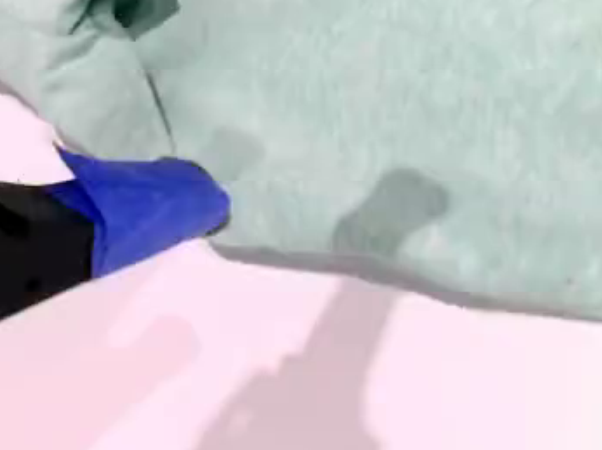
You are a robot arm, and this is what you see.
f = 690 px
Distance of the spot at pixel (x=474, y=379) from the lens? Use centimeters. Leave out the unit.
11.1
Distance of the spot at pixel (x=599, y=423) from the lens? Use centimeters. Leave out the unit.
10.1
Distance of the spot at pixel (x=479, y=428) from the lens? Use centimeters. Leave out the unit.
10.8
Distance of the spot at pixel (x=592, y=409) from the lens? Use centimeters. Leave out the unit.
10.2
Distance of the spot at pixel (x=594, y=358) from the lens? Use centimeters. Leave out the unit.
10.4
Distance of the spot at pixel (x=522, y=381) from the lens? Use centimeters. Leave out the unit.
10.8
